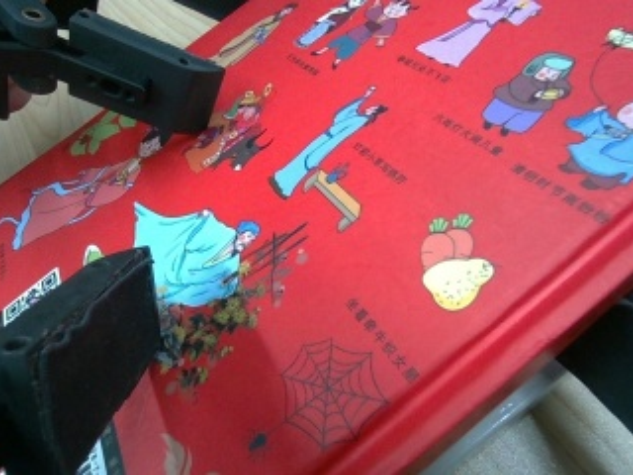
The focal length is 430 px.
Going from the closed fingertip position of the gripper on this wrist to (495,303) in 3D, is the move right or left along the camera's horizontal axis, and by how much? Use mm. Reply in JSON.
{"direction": "right", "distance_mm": 18}

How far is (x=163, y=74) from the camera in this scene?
4.53 inches

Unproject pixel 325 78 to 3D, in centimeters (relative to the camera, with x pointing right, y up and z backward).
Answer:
(0.2, 4.3, -11.7)

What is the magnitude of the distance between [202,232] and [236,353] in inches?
1.30

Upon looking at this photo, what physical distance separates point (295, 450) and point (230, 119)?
0.092m

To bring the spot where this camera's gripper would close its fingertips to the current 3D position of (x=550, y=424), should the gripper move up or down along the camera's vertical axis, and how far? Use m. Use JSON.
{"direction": "down", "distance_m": 0.040}

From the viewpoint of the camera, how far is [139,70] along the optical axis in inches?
4.51

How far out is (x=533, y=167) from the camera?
0.076 m

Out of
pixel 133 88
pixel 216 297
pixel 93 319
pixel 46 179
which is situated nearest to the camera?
pixel 93 319

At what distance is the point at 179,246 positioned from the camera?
10.2cm

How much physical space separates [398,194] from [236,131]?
5.7 cm

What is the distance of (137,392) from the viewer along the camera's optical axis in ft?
0.280

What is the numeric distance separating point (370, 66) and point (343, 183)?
0.126 ft

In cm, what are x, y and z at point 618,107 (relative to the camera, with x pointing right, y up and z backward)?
(5.3, 2.3, -7.5)

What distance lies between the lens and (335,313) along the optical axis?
77 mm

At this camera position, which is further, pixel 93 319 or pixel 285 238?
pixel 285 238

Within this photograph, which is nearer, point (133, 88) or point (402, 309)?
point (402, 309)

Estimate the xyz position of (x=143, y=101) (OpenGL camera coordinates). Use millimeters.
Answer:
(-48, 37, -118)

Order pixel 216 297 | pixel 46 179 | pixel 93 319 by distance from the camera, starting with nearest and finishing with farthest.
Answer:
pixel 93 319 < pixel 216 297 < pixel 46 179

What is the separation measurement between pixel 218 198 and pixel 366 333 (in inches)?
2.10

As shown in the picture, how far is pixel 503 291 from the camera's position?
6.6 centimetres

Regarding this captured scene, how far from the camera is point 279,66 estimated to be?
133 millimetres

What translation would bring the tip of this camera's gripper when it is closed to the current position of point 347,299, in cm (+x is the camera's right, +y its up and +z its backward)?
(-0.4, -0.5, 3.5)

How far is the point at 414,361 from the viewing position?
0.067 m

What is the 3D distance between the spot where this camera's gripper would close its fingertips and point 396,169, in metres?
0.032
